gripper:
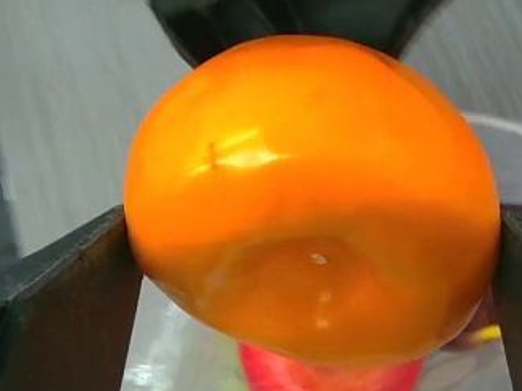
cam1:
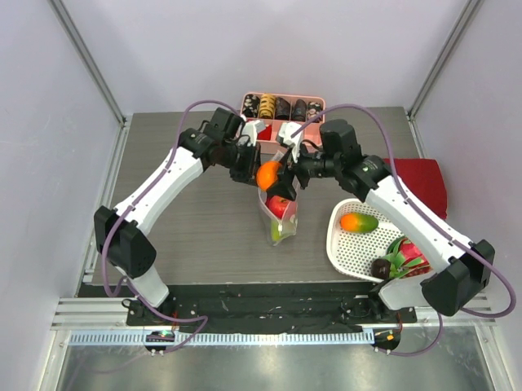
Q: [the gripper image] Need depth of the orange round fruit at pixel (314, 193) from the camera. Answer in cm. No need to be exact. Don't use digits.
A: Eleven centimetres.
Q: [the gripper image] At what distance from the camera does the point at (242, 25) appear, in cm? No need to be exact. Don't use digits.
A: Fifteen centimetres.
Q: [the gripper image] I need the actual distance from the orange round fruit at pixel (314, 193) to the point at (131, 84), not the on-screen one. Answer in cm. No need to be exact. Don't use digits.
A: Thirty-six centimetres.
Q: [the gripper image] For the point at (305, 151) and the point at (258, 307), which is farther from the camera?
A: The point at (258, 307).
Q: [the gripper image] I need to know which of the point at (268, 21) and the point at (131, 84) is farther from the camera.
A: The point at (131, 84).
